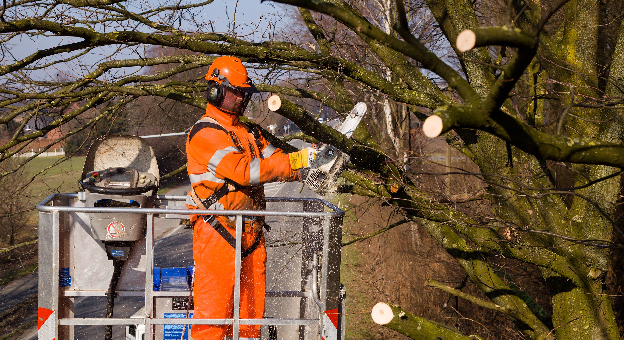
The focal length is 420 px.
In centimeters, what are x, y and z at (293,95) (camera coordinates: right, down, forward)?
(-23, -91, 507)

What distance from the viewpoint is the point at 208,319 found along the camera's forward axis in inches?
102

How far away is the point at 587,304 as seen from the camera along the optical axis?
373cm

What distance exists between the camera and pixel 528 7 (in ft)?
13.3

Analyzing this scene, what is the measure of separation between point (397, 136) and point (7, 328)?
6297 mm

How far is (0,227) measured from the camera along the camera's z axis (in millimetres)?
8305

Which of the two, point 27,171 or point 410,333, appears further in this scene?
point 27,171

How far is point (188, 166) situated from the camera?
10.0ft

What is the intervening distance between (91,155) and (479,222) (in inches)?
133

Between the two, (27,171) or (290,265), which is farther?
(27,171)

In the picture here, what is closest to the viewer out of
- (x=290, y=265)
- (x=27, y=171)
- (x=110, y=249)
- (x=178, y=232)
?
(x=110, y=249)

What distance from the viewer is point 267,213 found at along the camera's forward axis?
8.14 ft

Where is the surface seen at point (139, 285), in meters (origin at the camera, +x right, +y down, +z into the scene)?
(-1.47, 0.99, 3.55)

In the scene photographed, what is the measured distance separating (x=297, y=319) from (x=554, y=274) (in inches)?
105

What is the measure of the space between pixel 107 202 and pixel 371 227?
7.32 m

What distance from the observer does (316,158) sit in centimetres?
291

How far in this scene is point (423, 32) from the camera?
9.55 meters

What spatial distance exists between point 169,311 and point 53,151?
48.5 ft

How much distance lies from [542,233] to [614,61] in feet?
6.02

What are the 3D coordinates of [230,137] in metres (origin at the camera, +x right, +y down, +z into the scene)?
(-0.58, -0.24, 3.00)

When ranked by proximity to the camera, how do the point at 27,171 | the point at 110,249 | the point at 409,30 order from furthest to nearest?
1. the point at 27,171
2. the point at 110,249
3. the point at 409,30

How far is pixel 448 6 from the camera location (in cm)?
351

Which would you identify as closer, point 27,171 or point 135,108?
point 27,171
